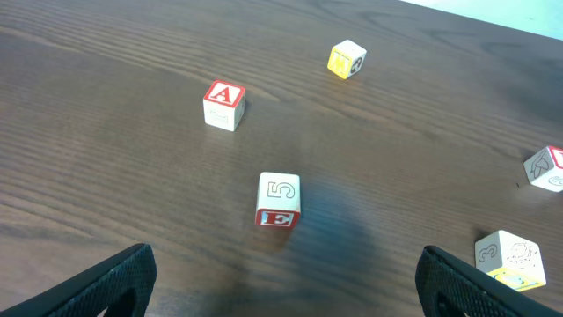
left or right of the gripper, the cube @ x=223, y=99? left
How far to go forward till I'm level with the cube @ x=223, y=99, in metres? 0.177 m
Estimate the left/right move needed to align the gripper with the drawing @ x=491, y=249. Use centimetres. 15.9 cm to the right
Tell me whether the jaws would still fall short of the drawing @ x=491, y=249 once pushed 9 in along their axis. no
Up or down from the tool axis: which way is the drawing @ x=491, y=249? down
